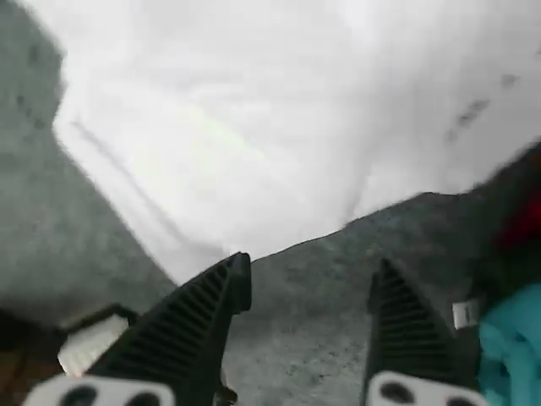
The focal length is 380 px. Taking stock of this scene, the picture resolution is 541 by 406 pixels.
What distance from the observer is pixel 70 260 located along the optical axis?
9.19 inches

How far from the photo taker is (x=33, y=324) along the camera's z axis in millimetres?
269

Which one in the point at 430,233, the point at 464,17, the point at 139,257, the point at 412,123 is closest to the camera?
the point at 464,17

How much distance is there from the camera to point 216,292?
0.109 metres

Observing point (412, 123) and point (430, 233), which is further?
point (430, 233)

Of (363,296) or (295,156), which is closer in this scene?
(295,156)

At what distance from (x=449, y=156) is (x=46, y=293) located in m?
0.256

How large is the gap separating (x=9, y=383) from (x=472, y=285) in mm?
345

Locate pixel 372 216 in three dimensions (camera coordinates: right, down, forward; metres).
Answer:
(0.050, 0.007, 0.202)

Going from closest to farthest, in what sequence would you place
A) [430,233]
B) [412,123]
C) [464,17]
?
[464,17], [412,123], [430,233]

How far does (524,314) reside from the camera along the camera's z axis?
0.434ft

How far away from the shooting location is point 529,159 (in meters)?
0.179

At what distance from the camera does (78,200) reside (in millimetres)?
210

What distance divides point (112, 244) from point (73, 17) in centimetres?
12.1

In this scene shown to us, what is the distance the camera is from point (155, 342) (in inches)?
3.46

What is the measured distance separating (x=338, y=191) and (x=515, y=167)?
0.274ft

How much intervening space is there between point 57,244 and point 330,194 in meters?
0.164

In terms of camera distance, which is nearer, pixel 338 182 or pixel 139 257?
pixel 338 182

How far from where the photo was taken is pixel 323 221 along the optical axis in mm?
206

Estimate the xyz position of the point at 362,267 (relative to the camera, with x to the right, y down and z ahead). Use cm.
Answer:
(4.8, 3.7, 22.0)

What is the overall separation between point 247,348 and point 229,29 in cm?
20.2

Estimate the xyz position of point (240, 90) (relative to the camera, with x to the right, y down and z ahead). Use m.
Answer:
(-0.017, -0.051, 0.173)

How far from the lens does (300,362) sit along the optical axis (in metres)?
0.269
